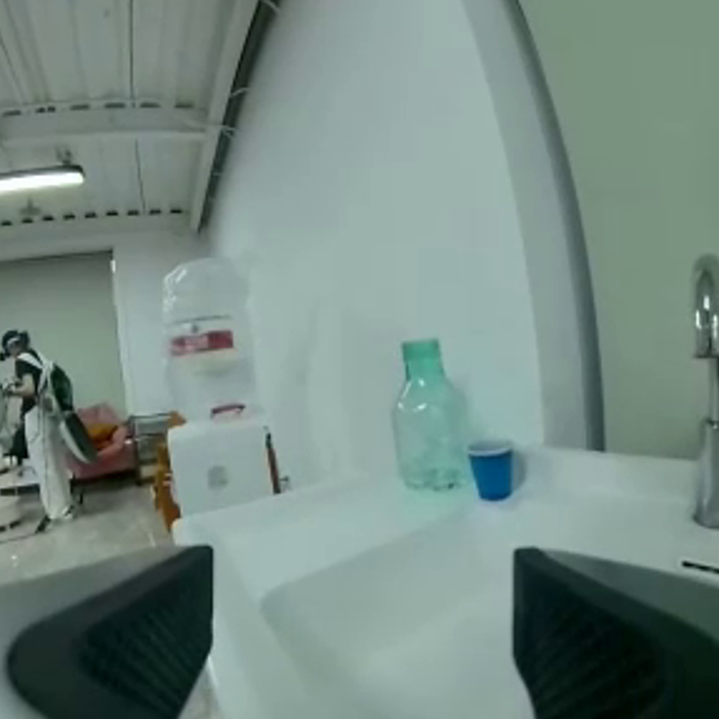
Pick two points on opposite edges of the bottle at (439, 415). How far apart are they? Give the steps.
True span ≈ 11.6 cm
Edges: (394, 415), (467, 415)
Span in pixels = 467 - 394 = 73 px
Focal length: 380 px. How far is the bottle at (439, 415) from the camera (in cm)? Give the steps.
Distance = focal length * true span / span in pixels = 380 * 11.6 / 73 = 60.4 cm
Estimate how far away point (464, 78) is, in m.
0.574
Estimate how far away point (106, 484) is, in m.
3.559
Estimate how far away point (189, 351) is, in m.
1.077
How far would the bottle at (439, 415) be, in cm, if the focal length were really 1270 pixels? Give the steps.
Distance = focal length * true span / span in pixels = 1270 * 11.6 / 73 = 201.8 cm
